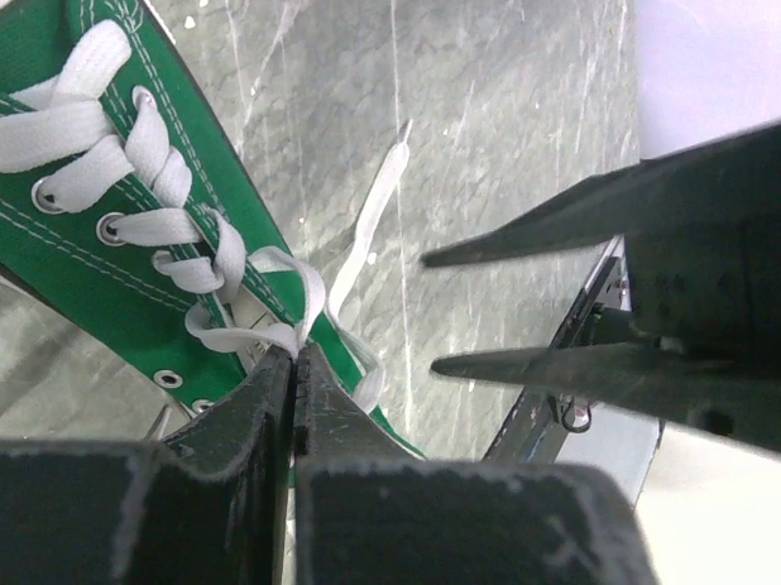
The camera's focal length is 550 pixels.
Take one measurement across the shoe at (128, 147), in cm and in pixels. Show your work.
Physical span ≈ 8.0 cm
Endpoints: (38, 299), (180, 61)
Span in pixels = √((180 − 38)² + (299 − 61)²) = 277 px
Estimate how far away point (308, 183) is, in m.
0.250
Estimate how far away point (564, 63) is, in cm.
44.4
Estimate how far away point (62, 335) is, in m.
0.178
